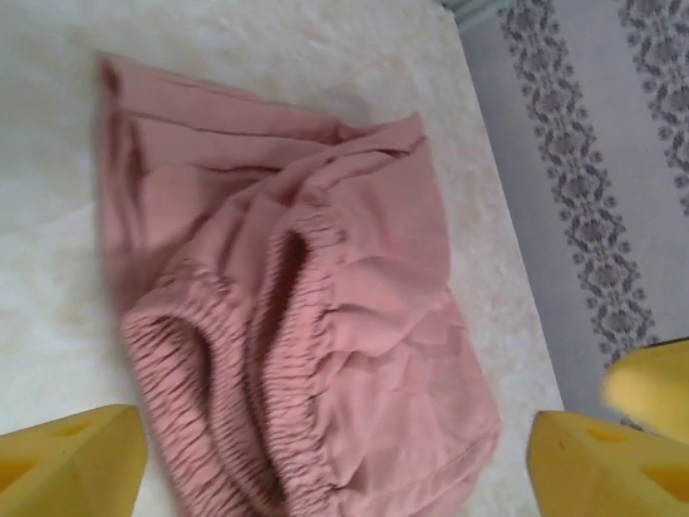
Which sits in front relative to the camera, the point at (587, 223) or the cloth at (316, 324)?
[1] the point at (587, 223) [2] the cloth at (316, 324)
2

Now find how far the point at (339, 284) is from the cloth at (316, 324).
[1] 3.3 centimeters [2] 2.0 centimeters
1

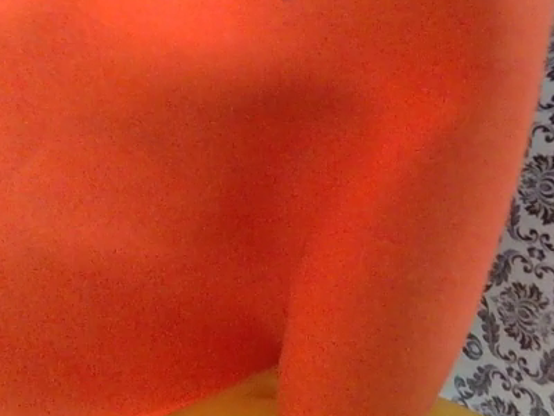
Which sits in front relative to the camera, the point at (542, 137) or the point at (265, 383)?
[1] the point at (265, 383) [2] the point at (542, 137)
1

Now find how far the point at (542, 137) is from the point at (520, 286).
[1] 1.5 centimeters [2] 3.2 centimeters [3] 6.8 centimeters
3

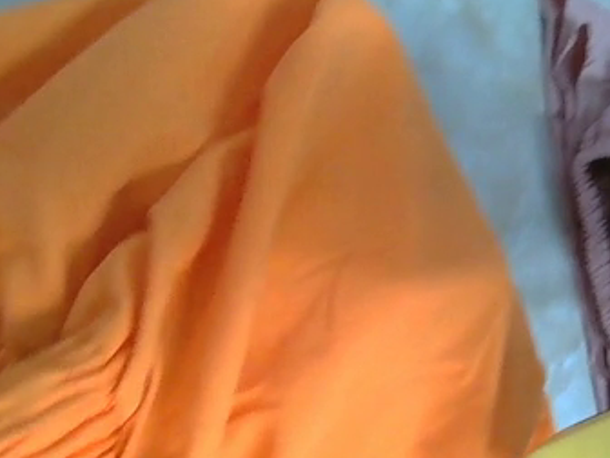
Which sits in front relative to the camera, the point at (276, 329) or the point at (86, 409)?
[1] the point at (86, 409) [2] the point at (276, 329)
1

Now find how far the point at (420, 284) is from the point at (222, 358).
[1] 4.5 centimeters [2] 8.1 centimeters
2

